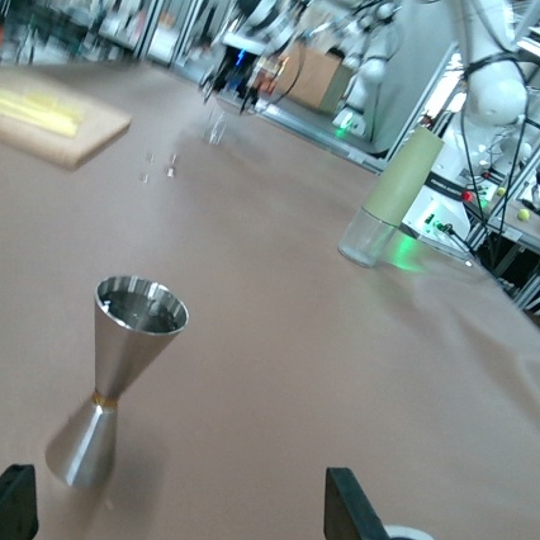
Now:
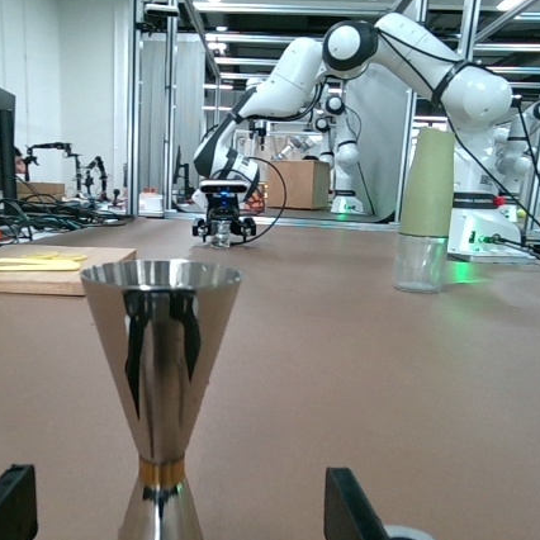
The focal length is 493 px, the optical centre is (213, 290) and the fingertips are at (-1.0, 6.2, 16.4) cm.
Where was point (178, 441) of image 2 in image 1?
[119, 388]
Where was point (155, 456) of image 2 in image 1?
[104, 393]
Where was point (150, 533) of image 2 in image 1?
[89, 426]
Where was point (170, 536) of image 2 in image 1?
[99, 434]
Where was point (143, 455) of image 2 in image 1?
[98, 390]
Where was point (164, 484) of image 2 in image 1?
[104, 407]
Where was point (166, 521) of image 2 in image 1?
[99, 425]
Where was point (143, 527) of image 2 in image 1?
[85, 422]
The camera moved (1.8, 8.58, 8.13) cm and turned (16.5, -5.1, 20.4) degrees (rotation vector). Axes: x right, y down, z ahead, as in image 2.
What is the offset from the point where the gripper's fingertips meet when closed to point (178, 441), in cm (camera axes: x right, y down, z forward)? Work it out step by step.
Match in image 1: (119, 388)
Lens distortion: small
Without the rotation = (119, 388) rotated by (-16.5, 5.1, -20.4) degrees = (226, 567)
Shift in y = 567 - 441 = 126 px
Pixels from centre = 567 - 290 = 277 px
Depth = (focal length · move down - pixels from centre · move ahead) / shift = (493 · 8.58 - 277 · 8.13) / 126 = (4229.94 - 2252.01) / 126 = 1977.93 / 126 = 15.7 cm
Right of the camera = (x - centre x) · depth / focal length = (178 - 213) · 15.7 / 493 = -1.1 cm
Down from the camera = (y - centre y) · depth / focal length = (441 - 290) · 15.7 / 493 = 4.8 cm
Offset = (right, down, depth) - fingertips = (-1.1, 4.8, 15.7) - (-1.0, 6.2, 16.4) = (-0.1, -1.4, -0.7) cm
Would the fingertips close on that exact spot? maybe
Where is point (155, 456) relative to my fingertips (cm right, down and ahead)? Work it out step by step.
Match in image 1: (104, 393)
Lens distortion: small
Without the rotation = (104, 393) rotated by (-16.5, 5.1, -20.4) degrees = (212, 579)
Shift in y = 579 - 456 = 123 px
Pixels from centre = 579 - 290 = 289 px
Depth = (focal length · move down - pixels from centre · move ahead) / shift = (493 · 8.58 - 289 · 8.13) / 123 = (4229.94 - 2349.57) / 123 = 1880.37 / 123 = 15.3 cm
Right of the camera = (x - centre x) · depth / focal length = (155 - 213) · 15.3 / 493 = -1.8 cm
Down from the camera = (y - centre y) · depth / focal length = (456 - 290) · 15.3 / 493 = 5.2 cm
Offset = (right, down, depth) - fingertips = (-1.8, 5.2, 15.3) - (-1.0, 6.2, 16.4) = (-0.8, -1.0, -1.1) cm
Would the fingertips close on that exact spot? maybe
